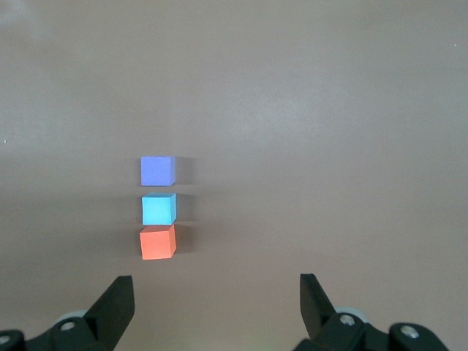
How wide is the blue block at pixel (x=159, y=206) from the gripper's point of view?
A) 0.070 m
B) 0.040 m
A
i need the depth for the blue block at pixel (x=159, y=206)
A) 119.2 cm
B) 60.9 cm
B
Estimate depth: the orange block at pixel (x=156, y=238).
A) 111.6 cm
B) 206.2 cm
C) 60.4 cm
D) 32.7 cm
C
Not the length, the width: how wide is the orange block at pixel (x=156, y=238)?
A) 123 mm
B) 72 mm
B
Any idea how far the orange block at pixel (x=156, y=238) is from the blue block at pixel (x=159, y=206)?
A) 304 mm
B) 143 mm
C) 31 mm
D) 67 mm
D
